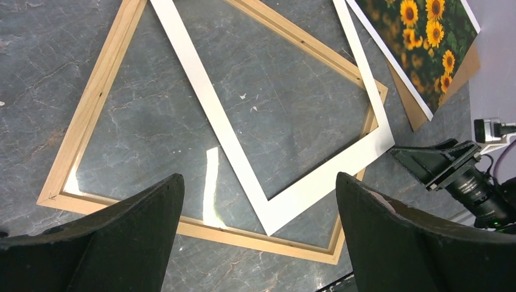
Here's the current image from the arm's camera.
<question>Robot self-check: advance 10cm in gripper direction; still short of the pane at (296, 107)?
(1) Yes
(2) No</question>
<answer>1</answer>
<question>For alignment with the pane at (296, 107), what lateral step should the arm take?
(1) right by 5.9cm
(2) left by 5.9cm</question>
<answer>1</answer>
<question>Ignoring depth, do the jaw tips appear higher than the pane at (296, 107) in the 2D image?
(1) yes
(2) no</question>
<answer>2</answer>
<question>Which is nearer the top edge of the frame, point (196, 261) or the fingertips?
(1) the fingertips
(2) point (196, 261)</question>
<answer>1</answer>
